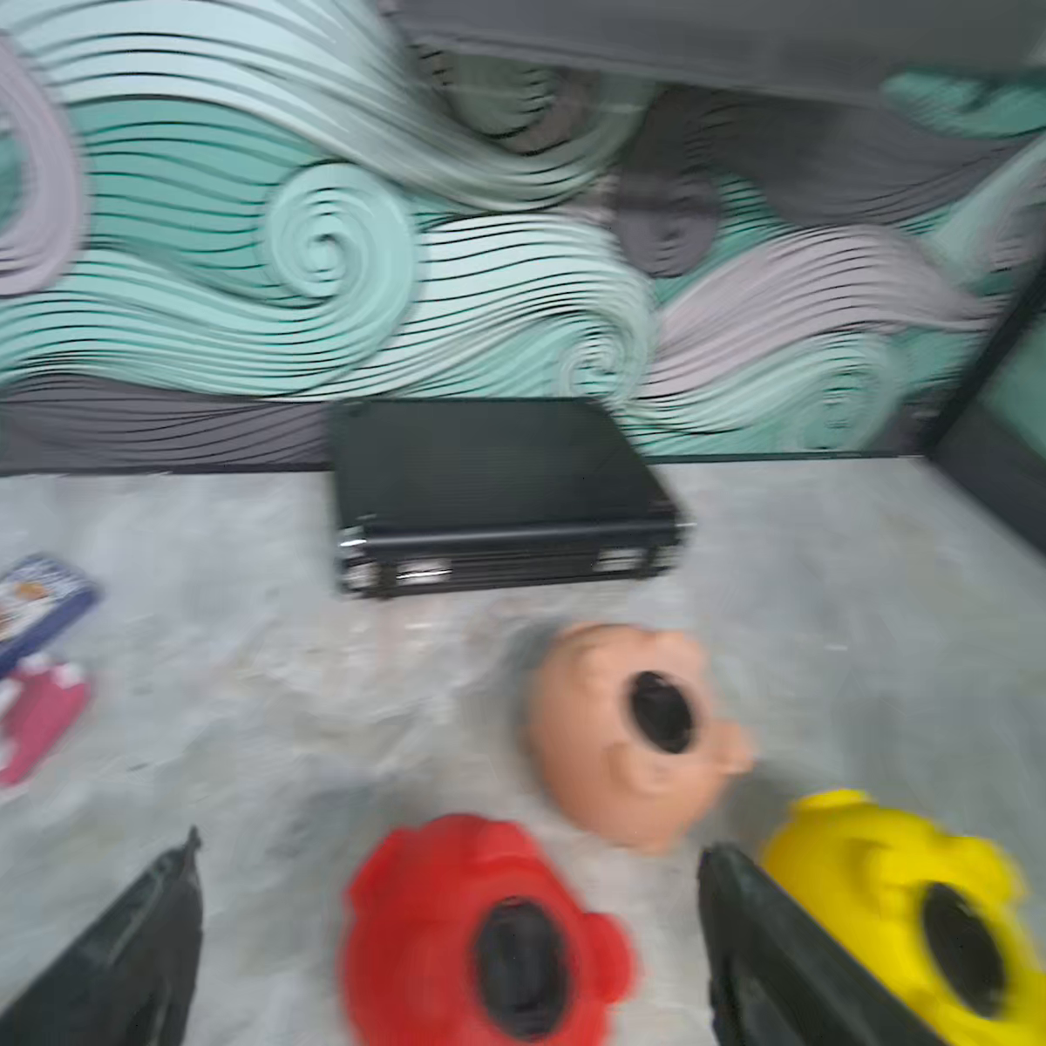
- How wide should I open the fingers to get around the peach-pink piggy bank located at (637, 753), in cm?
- 10.2 cm.
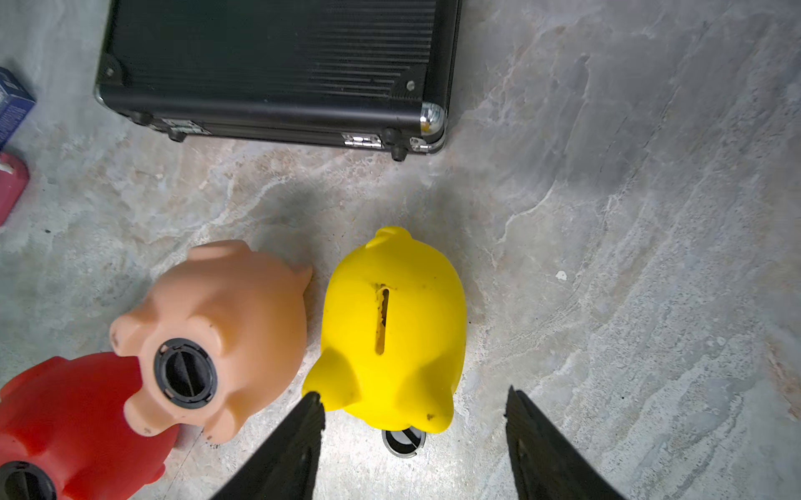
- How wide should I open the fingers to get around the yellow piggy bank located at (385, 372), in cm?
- 8.7 cm.
